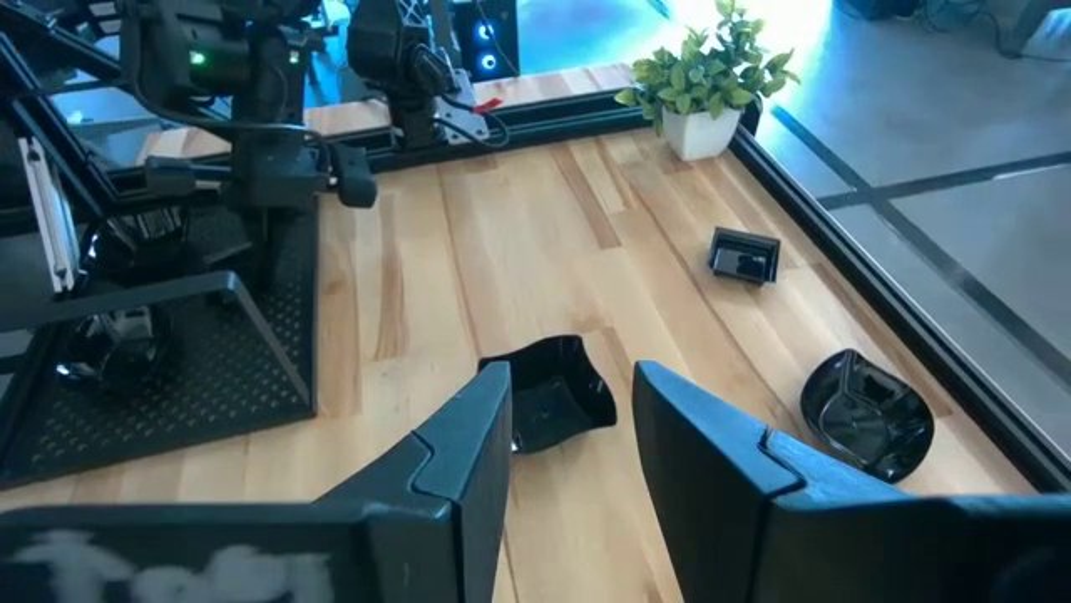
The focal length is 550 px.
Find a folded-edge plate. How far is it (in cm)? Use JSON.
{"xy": [553, 389], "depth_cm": 43.3}
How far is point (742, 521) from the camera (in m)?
0.064
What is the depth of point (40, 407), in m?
0.439
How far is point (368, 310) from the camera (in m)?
0.502
